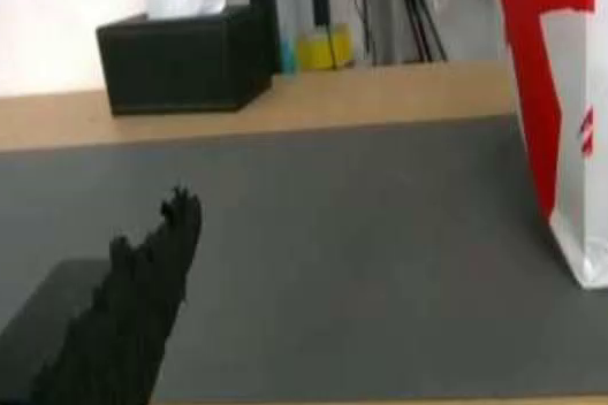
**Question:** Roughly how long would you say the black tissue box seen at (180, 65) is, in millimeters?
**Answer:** Around 240 mm long.

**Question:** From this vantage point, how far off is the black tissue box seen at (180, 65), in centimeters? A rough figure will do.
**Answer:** Around 76 cm.

